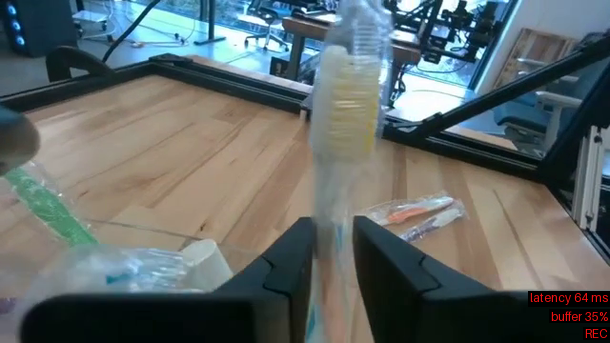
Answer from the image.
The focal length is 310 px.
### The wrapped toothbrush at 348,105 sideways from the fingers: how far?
About 0.2 centimeters right, I think.

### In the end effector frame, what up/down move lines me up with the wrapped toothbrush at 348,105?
Nudge it 4.4 centimeters up.

